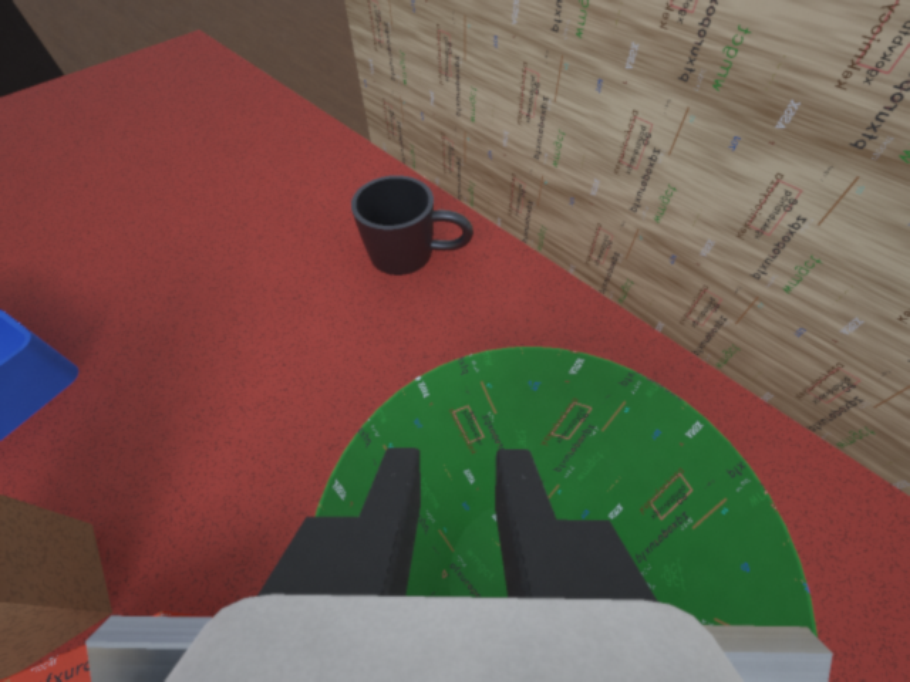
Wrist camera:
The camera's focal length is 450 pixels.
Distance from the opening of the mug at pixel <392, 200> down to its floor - 55 mm
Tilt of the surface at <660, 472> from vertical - 29°
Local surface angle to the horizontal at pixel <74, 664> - 0°
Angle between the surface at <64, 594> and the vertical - 0°
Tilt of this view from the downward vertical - 34°
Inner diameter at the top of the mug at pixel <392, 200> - 63 mm
